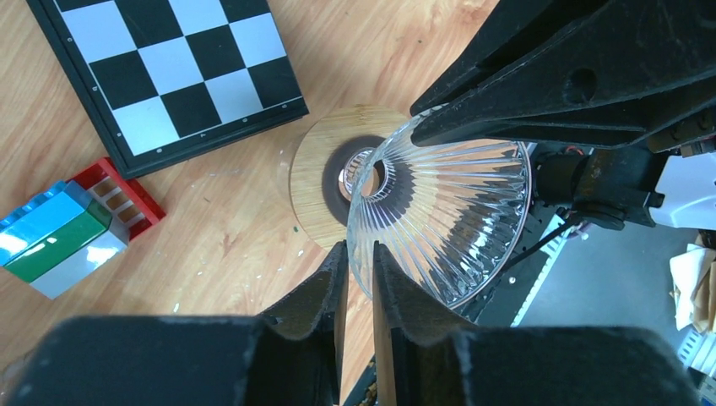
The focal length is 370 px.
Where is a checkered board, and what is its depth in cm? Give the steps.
Position in the image: (177, 67)
Endpoints: (76, 91), (272, 19)
Apparent span = sqrt((272 - 76)^2 + (91 - 19)^2) = 209 px
Actual span: about 15.7 cm
Distance from the camera = focal length * actual span / apparent span = 370 * 15.7 / 209 = 27.8 cm
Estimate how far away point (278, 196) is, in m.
0.360
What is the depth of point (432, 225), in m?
0.192
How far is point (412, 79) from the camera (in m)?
0.389
